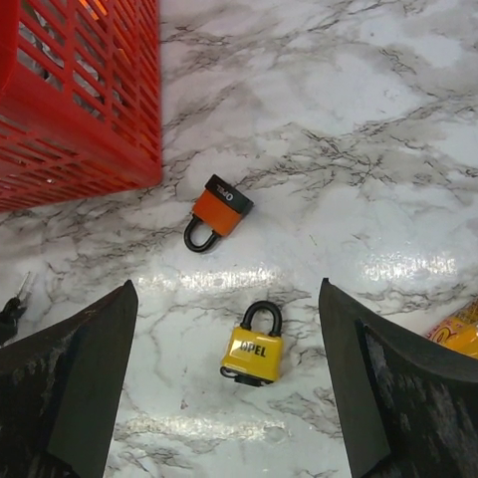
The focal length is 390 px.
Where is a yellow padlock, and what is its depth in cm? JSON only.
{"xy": [250, 362], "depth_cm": 31.9}
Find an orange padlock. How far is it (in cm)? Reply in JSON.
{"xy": [221, 206], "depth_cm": 35.9}
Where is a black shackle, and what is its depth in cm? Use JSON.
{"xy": [267, 306], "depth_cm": 34.0}
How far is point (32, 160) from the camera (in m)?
0.29
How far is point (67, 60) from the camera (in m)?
0.25
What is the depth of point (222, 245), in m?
0.38
